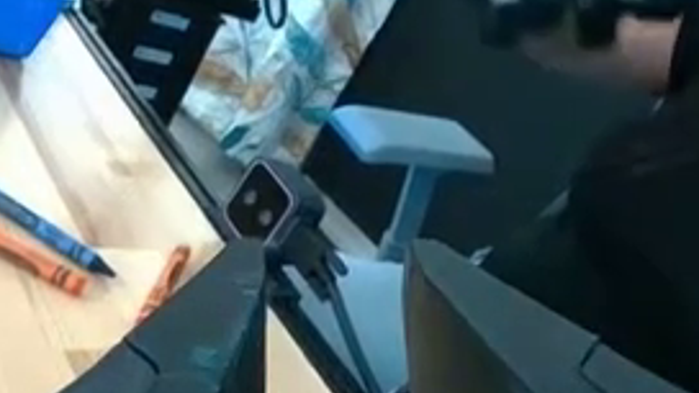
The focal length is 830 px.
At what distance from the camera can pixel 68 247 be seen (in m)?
0.403

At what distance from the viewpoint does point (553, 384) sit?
7.0 centimetres

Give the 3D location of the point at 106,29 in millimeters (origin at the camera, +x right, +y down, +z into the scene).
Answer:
(-245, -168, 810)

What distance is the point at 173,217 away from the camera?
48.7 centimetres

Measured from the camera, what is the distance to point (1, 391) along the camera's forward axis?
312 mm

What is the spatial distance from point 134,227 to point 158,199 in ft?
0.135

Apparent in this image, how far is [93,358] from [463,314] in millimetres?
303

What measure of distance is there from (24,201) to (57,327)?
0.093m

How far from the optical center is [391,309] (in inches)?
19.64

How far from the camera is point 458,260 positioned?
97mm

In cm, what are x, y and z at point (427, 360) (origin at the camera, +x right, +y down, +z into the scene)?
(0.8, 1.8, 9.4)

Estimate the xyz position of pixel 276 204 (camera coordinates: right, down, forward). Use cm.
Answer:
(-4.2, 0.4, 47.0)

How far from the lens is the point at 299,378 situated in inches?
16.55

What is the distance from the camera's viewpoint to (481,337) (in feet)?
0.259

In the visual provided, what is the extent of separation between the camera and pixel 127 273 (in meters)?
0.417
